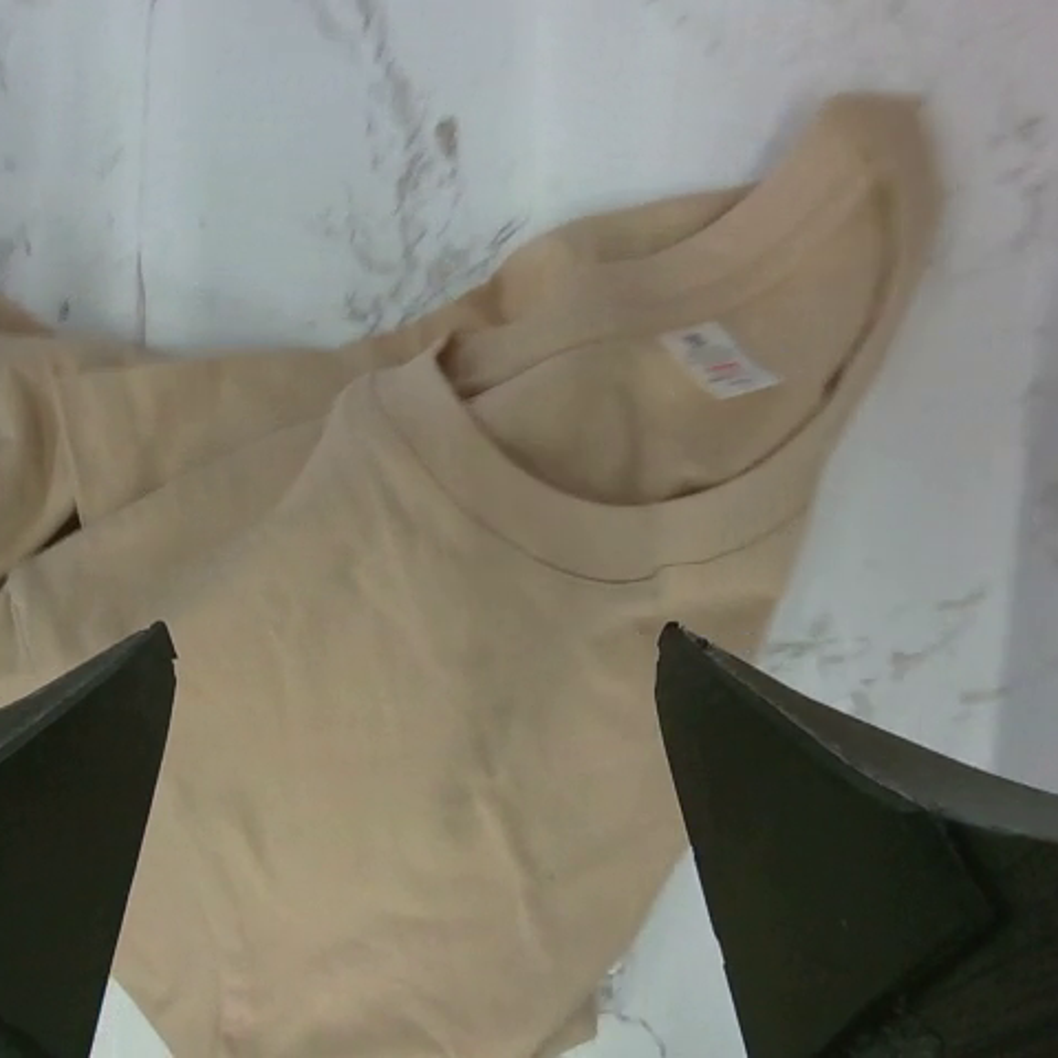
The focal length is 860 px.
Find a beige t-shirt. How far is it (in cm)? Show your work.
Location: (415, 825)
Edge pixels: (356, 380), (646, 907)
Size in the image = √((646 - 356)² + (907 - 380)²) = 602 px
Real size ≈ 19.1 cm
Distance from the camera = focal length × real size / size in the image = 860 × 19.1 / 602 = 27.3 cm
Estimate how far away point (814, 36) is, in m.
0.285
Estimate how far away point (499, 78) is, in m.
0.298
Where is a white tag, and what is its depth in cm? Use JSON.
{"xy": [704, 351], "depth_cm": 26.5}
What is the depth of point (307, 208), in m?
0.309
